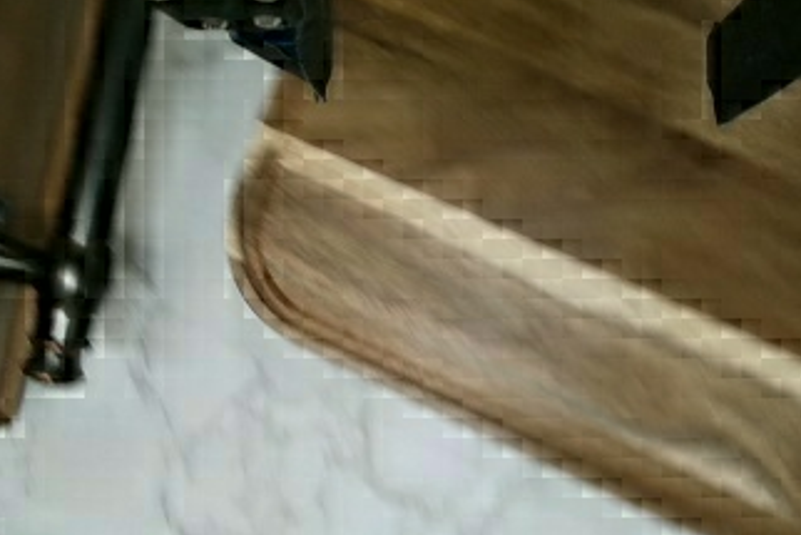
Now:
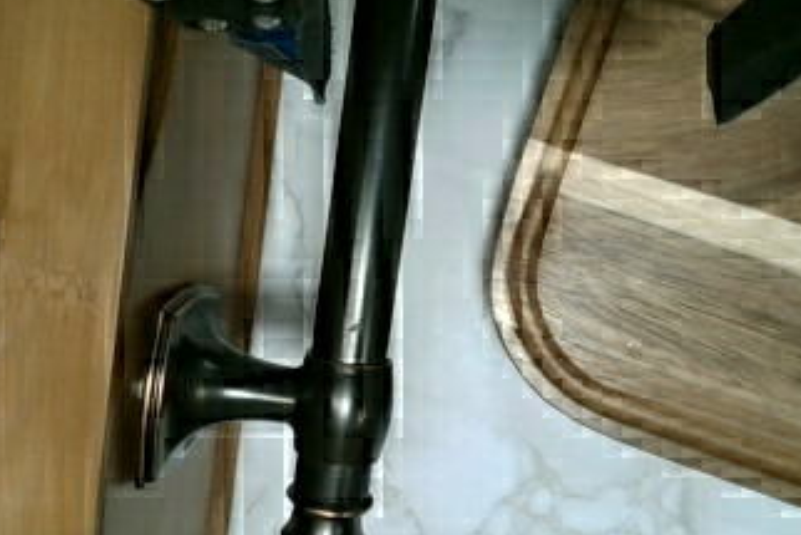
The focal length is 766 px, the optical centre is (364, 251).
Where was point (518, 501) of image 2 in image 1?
[243, 400]
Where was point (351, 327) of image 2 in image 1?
[80, 219]
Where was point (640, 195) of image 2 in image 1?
[335, 172]
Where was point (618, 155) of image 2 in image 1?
[317, 137]
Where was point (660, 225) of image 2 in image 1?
[347, 194]
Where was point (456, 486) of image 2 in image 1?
[197, 386]
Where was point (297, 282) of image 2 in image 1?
hidden
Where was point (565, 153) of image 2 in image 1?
[286, 138]
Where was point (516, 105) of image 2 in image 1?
[262, 106]
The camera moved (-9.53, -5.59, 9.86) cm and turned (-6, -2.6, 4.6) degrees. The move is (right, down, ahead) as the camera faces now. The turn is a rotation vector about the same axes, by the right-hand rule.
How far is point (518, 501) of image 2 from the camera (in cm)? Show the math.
Match in image 1: (243, 400)
Lens distortion: small
Without the rotation = (243, 400) rotated by (6, 2.6, -4.6) degrees = (289, 325)
Disparity in x = 289 - 518 = -229 px
Pixels from centre = 289 - 364 = -75 px
Depth = (focal length × move right - pixels from centre × move ahead) / disparity = (766 × (-9.53) - (-75) × 9.86) / (-229) = (-7299.98 - (-739.5)) / (-229) = -6560.48 / (-229) = 28.6 cm
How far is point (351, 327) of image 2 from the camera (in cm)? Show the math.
Match in image 1: (80, 219)
Lens distortion: small
Without the rotation = (80, 219) rotated by (6, 2.6, -4.6) degrees = (112, 161)
Disparity in x = 112 - 351 = -239 px
Pixels from centre = 112 - 364 = -252 px
Depth = (focal length × move right - pixels from centre × move ahead) / disparity = (766 × (-9.53) - (-252) × 9.86) / (-239) = (-7299.98 - (-2484.72)) / (-239) = -4815.26 / (-239) = 20.1 cm
